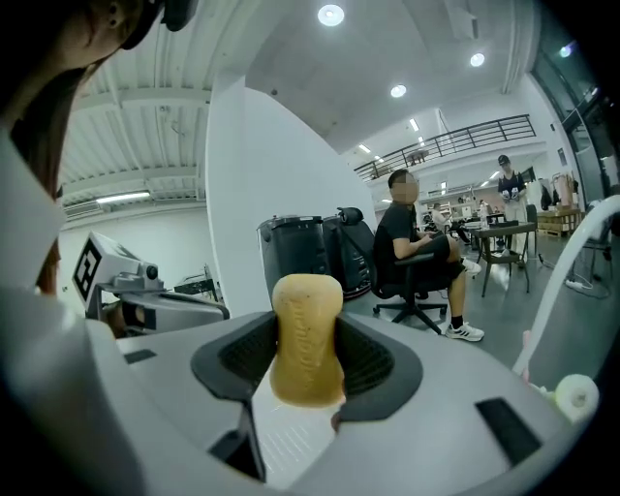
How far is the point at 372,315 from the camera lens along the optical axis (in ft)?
4.173

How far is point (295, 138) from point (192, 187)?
2.696m

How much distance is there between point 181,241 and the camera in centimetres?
302.5

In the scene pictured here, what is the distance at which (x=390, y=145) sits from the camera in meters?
5.245

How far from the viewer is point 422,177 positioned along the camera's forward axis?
4.139 metres

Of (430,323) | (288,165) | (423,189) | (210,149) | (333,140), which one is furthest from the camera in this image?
(333,140)

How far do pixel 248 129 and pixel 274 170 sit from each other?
2.347 feet

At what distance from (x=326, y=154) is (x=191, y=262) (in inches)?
161.26

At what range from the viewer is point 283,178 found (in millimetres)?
1880

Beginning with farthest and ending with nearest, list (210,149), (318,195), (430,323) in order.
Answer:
(318,195) → (430,323) → (210,149)

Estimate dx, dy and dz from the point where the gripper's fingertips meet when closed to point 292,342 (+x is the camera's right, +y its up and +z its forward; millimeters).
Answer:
(-3, -10, -24)

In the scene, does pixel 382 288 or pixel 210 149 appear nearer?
pixel 210 149

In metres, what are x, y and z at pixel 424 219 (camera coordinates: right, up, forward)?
(4.169, 0.877, 4.395)

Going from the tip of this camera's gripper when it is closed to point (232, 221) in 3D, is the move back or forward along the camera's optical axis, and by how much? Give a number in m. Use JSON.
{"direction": "forward", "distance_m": 0.620}

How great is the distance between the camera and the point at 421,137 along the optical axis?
419.6 centimetres

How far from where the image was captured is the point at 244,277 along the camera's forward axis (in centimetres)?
75.0

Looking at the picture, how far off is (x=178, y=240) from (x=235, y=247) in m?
3.664

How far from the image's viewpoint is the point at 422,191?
4.453 m

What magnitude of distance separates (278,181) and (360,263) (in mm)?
1507

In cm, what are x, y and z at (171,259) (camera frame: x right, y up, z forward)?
(-338.4, -38.0, 284.1)

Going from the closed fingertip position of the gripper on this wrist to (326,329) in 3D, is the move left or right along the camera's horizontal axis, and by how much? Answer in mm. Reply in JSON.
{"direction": "right", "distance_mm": 19}

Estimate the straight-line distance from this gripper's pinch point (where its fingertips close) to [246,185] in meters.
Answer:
0.861

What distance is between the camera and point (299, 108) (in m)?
4.103

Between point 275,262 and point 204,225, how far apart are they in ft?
11.501

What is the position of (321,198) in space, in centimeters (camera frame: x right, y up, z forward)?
(21.0, 75.6, 234.2)

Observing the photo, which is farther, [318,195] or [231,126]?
[318,195]

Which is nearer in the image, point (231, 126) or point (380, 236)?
point (231, 126)
